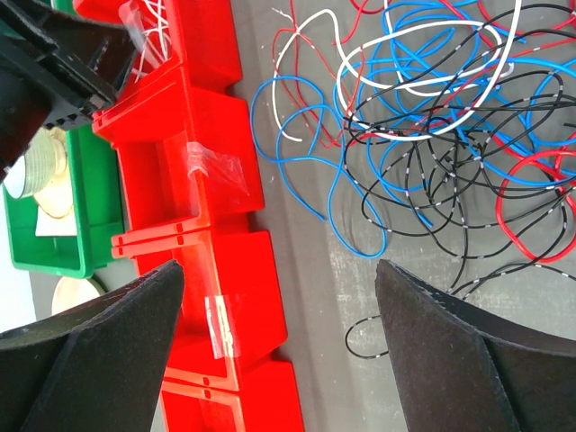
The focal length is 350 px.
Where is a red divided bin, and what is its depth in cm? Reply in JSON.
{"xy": [230, 326], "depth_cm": 25.9}
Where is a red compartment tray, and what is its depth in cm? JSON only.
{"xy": [191, 175], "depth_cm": 25.9}
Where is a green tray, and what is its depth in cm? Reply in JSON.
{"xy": [32, 249], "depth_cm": 56.0}
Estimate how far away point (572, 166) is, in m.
0.192
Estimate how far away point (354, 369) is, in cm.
28.5
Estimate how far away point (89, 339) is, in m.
0.076
